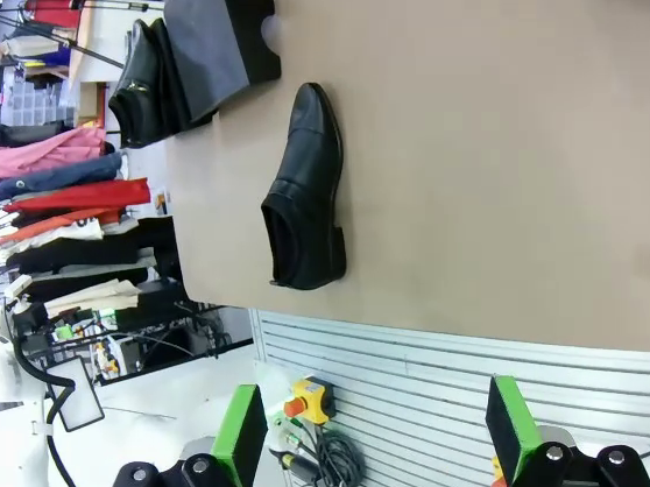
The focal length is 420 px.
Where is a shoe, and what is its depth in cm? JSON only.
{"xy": [308, 248], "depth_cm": 51.4}
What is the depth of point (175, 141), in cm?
92.1
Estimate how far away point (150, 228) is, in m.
1.909
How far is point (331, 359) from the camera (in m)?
0.869
